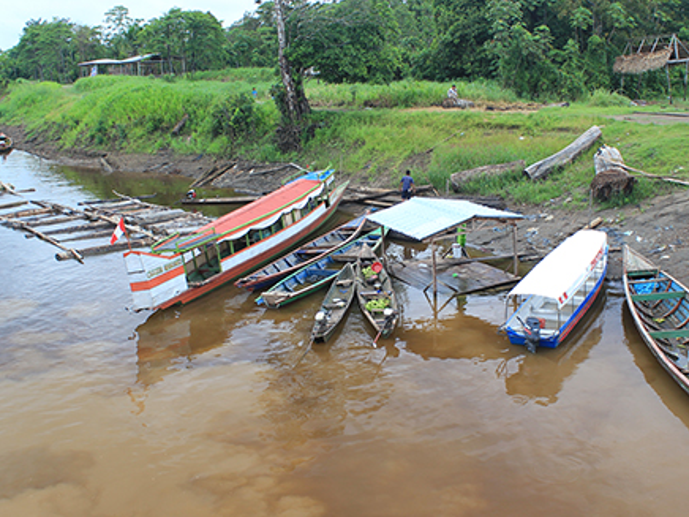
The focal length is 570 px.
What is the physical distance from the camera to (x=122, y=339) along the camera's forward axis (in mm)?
13926

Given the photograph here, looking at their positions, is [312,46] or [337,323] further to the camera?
[312,46]

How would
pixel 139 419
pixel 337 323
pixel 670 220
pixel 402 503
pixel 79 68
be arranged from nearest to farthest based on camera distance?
pixel 402 503 < pixel 139 419 < pixel 337 323 < pixel 670 220 < pixel 79 68

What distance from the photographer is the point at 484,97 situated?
30494mm

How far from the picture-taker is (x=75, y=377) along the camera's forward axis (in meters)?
12.3

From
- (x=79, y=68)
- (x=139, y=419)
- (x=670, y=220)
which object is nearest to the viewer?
(x=139, y=419)

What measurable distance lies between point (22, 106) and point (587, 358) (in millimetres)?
63340

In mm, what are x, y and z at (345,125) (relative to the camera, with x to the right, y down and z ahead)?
(56, -7106, 30227)

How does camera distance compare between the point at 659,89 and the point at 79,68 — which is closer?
the point at 659,89

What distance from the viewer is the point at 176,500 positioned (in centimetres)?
855

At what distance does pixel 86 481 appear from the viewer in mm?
9132

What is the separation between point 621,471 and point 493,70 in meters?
30.2

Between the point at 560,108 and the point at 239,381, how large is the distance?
2242cm

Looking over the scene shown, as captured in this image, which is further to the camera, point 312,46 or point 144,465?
point 312,46

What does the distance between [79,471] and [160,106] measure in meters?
34.7

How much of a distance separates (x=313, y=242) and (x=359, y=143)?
11759 millimetres

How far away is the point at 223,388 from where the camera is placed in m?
11.5

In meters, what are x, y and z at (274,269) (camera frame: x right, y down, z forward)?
(-2.03, 0.31, 16.56)

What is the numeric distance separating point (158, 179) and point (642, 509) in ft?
103

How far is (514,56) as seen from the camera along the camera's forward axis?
103 ft

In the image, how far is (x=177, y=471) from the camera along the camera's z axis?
915cm

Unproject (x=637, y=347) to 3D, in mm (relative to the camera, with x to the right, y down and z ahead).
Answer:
(6152, 1854, 11727)

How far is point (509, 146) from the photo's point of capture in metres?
23.1
